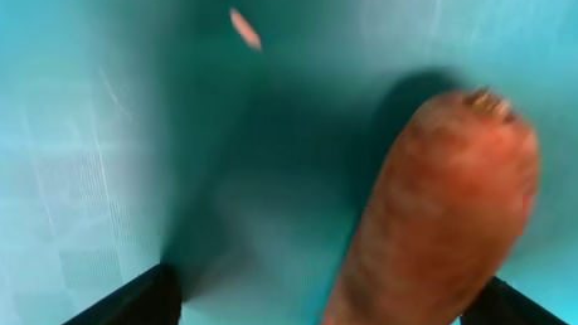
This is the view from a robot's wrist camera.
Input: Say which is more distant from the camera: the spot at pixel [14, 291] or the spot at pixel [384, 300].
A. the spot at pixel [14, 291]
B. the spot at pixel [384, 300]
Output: A
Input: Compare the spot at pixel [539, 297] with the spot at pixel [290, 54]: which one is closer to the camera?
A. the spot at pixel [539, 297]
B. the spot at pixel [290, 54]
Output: B
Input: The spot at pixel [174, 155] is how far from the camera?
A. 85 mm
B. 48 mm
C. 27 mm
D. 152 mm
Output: A
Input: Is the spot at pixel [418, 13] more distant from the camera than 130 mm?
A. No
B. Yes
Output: A
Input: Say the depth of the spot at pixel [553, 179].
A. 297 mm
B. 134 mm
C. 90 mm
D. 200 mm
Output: C
